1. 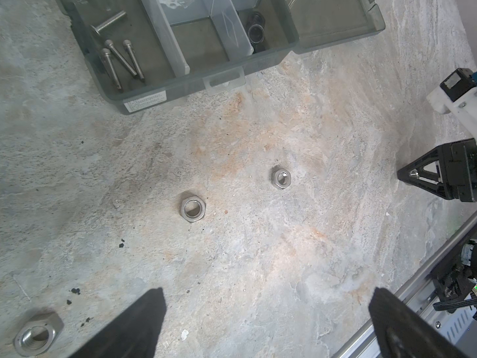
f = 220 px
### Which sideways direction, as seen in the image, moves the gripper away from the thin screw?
right

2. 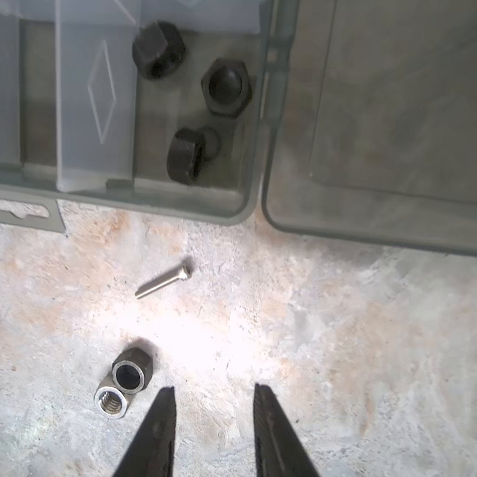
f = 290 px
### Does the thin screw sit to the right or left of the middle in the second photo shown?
left

